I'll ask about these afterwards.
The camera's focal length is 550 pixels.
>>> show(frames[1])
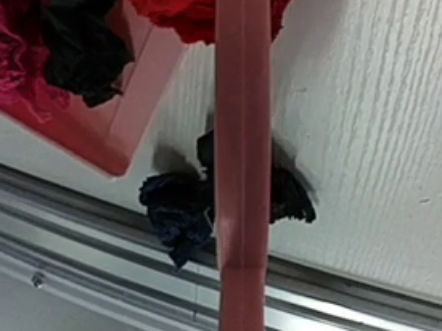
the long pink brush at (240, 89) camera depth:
10 cm.
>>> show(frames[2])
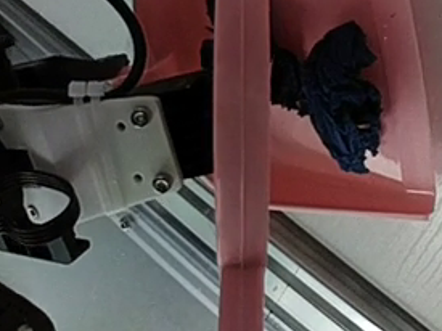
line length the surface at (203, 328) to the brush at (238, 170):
32 cm.
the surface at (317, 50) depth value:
24 cm.
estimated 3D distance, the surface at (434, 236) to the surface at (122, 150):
16 cm.
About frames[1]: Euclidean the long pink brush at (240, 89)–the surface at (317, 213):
19 cm.
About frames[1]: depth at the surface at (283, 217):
28 cm.
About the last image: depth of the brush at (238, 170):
10 cm.
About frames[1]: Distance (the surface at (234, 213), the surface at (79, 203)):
26 cm.
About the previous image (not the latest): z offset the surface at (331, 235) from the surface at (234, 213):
19 cm.
